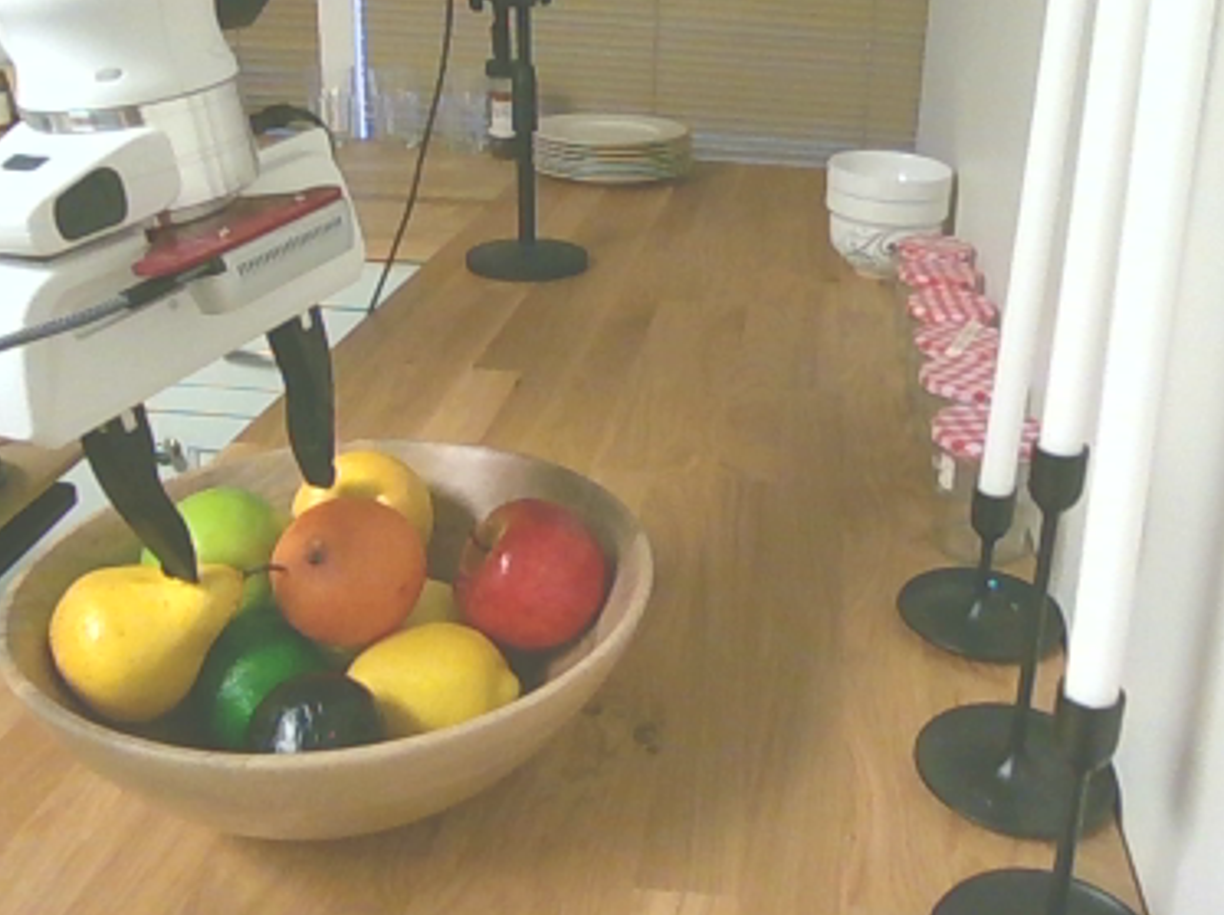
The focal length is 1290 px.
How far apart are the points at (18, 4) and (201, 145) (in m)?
0.08
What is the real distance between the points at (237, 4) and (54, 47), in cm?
13.9
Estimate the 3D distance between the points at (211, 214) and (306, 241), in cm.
7.1
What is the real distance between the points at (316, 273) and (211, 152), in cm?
10.6
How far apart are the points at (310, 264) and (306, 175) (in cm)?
4.3
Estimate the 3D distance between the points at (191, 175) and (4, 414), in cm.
11.8
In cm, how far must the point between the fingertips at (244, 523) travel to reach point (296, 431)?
5.1
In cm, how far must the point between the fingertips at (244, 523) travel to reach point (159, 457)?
7.5
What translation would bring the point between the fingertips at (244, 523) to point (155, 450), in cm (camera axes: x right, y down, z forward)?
-1.5, -4.2, -6.4
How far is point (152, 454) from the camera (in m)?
0.57
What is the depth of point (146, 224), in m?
0.55
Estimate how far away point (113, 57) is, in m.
0.51
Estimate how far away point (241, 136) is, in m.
0.56
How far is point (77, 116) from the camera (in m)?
0.51
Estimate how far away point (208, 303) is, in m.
0.58
